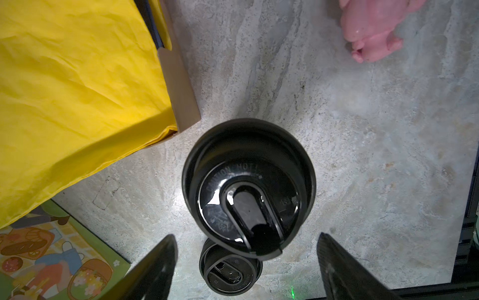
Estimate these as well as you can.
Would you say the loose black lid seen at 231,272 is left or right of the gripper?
left
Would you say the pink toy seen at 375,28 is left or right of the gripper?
right
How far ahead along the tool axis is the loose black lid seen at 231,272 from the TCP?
0.071 metres
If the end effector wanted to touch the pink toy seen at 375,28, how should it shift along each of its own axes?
0.102 metres right, 0.106 metres up, 0.093 metres forward
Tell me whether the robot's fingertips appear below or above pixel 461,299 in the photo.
above
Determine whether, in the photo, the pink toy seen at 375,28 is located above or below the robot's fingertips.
above
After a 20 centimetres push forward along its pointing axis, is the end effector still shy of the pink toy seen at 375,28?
no
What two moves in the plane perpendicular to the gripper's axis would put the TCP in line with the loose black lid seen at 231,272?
0.019 metres left, 0.156 metres down
